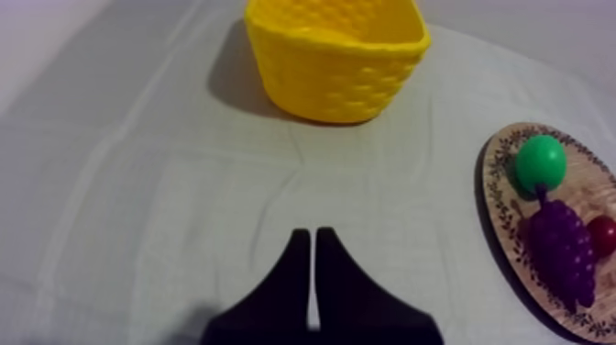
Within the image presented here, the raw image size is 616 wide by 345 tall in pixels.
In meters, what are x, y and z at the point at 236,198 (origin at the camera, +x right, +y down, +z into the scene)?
(-0.065, 0.021, 0.317)

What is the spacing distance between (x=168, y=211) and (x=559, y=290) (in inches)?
15.11

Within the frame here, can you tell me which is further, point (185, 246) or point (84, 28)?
point (84, 28)

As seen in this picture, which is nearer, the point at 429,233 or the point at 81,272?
the point at 81,272

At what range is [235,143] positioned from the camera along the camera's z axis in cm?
35.8

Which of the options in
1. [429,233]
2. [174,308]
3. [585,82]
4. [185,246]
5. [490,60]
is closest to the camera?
[174,308]

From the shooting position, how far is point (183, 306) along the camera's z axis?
247mm

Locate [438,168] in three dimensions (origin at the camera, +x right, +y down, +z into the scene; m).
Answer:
(0.145, -0.008, 0.375)

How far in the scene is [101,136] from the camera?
0.340 metres

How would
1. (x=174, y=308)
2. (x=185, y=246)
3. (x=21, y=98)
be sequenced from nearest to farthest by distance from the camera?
(x=174, y=308) → (x=185, y=246) → (x=21, y=98)

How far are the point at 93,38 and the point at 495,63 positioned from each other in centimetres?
69.0

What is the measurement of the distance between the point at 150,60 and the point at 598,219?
0.608 metres

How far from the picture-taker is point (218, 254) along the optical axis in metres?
0.280

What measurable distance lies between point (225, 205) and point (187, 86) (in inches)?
7.03

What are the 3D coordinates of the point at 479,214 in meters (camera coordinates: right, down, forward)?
(0.182, 0.041, 0.342)

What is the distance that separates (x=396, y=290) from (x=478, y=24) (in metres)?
0.565

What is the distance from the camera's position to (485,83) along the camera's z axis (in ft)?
1.676

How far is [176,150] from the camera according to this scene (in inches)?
13.46

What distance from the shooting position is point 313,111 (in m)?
0.372

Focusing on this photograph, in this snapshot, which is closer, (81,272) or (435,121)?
(81,272)

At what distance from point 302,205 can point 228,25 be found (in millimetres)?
339

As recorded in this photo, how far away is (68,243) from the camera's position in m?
0.260

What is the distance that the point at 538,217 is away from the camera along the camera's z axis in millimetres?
305
